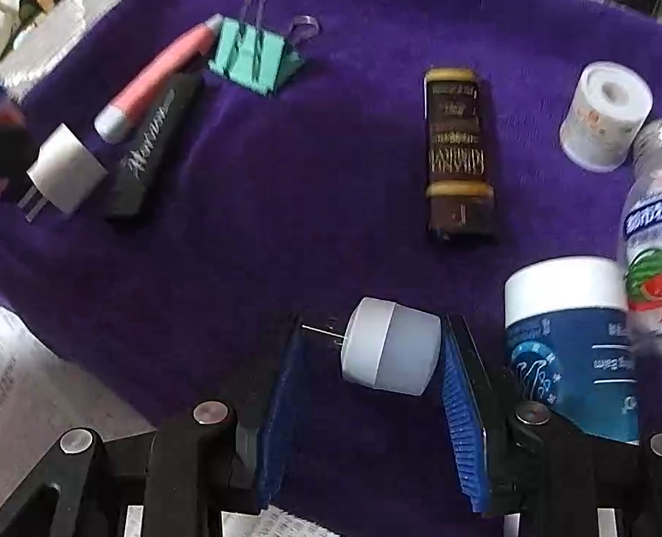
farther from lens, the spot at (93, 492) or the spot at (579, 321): the spot at (579, 321)
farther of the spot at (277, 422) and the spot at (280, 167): the spot at (280, 167)
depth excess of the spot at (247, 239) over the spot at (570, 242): 2.2 cm
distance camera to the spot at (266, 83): 18.6 cm
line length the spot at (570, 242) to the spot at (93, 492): 15.3 cm
